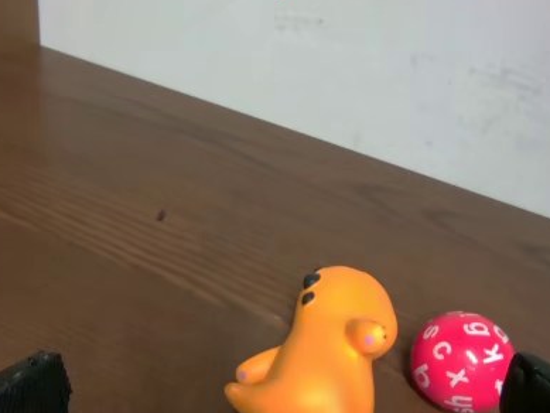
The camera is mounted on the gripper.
Depth-wise, of the spot at pixel (528, 26) and the spot at pixel (529, 333), the nearer is the spot at pixel (529, 333).
The distance from the camera to the spot at pixel (94, 335) is 11.5 inches.
Between the spot at pixel (405, 361) and the spot at pixel (30, 337), the object deeper in the scene is the spot at pixel (405, 361).
